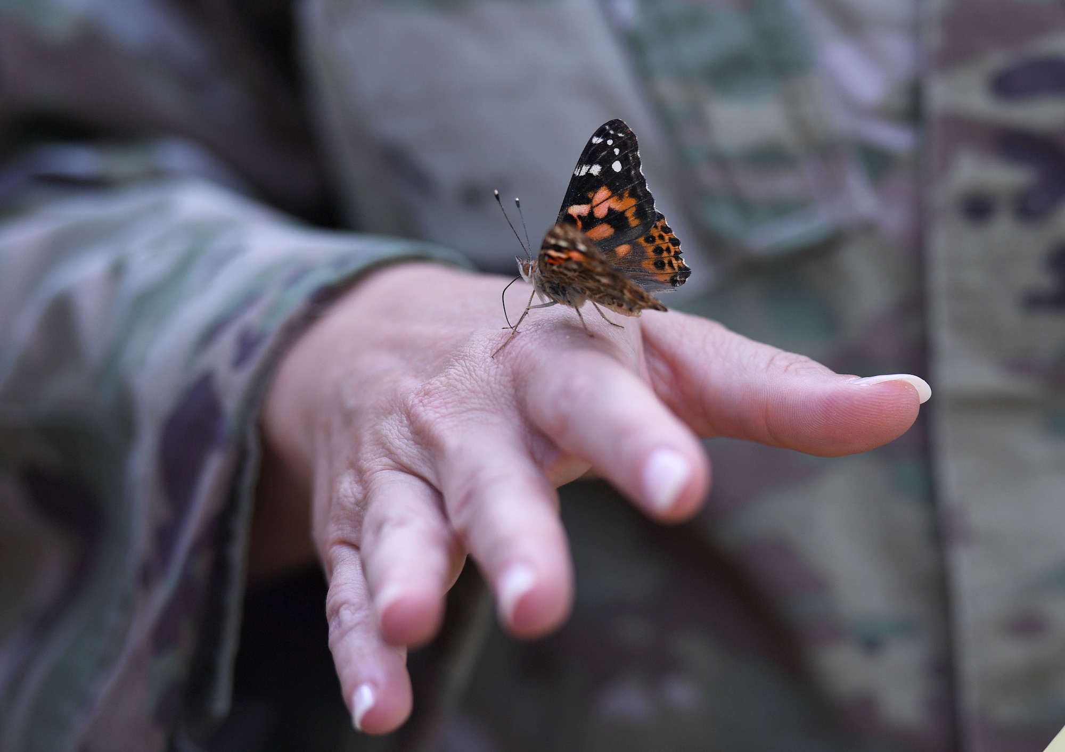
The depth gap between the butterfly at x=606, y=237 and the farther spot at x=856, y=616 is 55 millimeters.
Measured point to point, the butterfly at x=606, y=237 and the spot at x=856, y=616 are 125 millimeters apart.
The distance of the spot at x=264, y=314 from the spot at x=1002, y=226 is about 175 millimeters.
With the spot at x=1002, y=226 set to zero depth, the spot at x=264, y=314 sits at -28 millimeters.
